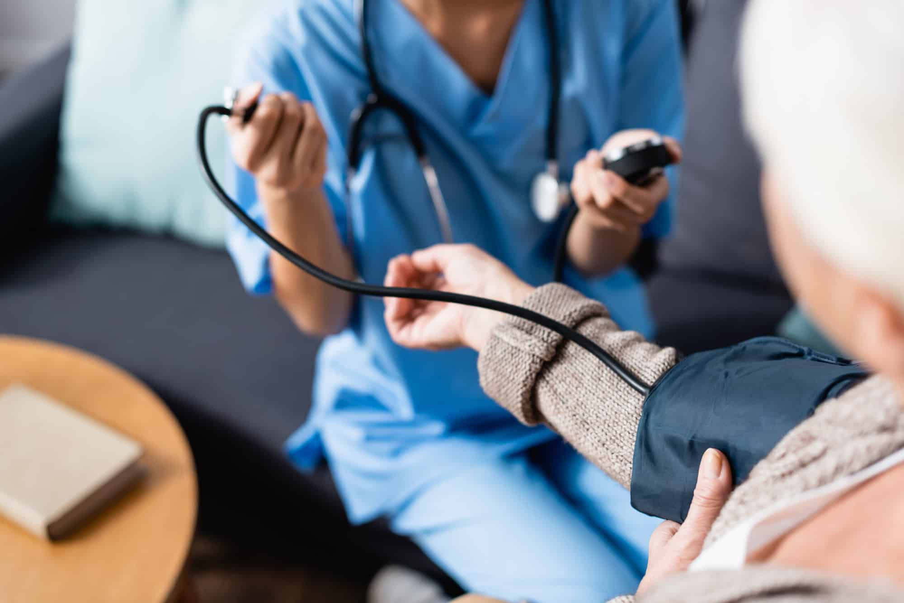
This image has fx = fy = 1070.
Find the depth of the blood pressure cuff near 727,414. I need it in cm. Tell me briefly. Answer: Close to 66.7 cm.
